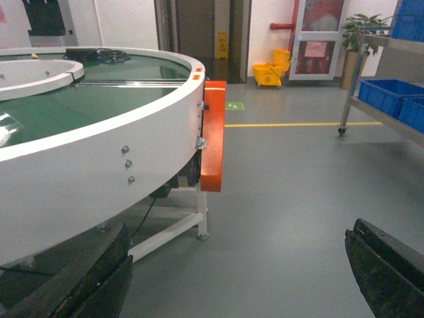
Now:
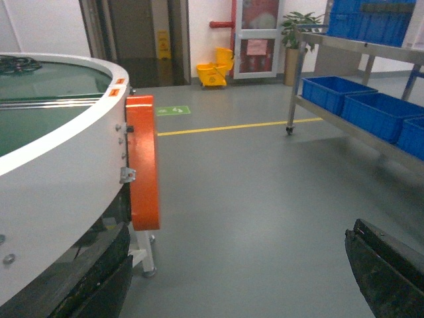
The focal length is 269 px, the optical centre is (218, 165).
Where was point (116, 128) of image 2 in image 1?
[198, 104]
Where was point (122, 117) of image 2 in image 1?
[201, 97]
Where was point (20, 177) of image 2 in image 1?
[141, 125]
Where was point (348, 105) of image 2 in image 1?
[406, 107]
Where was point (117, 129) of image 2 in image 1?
[198, 105]
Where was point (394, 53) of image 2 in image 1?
out of view
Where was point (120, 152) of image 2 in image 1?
[197, 124]
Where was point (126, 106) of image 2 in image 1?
[204, 88]
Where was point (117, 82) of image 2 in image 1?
[196, 70]
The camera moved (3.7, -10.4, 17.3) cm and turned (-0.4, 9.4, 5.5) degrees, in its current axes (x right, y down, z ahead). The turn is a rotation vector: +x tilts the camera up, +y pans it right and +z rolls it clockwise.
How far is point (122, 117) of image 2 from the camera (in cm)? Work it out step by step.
Same point in image 1: (201, 97)
Lens distortion: small
Corrected for the turn = (201, 97) rotated by (0.4, -9.4, -5.5) degrees = (149, 97)
Disparity in x = 149 - 122 = 27 px
Pixels from centre = 149 - 218 = -69 px
Depth = (focal length * move right - pixels from centre * move ahead) / disparity = (269 * 3.7 - (-69) * 17.3) / 27 = (995.3 - (-1193.7)) / 27 = 2189 / 27 = 81.1 cm
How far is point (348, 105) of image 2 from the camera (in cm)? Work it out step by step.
Same point in image 1: (406, 107)
Lens distortion: small
Corrected for the turn = (406, 107) rotated by (0.4, -9.4, -5.5) degrees = (341, 96)
Disparity in y = 96 - 105 = -9 px, too small to triangulate
Depth by eye ≈ 183.6 cm
